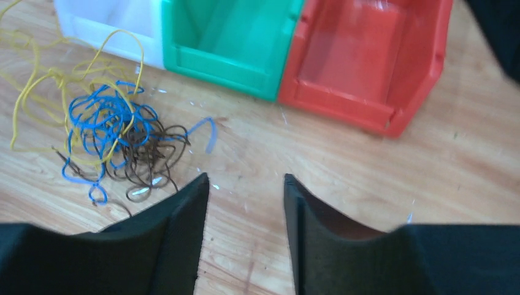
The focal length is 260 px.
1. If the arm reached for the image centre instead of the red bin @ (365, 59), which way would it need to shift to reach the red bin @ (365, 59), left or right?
Right.
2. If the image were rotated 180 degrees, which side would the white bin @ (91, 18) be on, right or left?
Right.
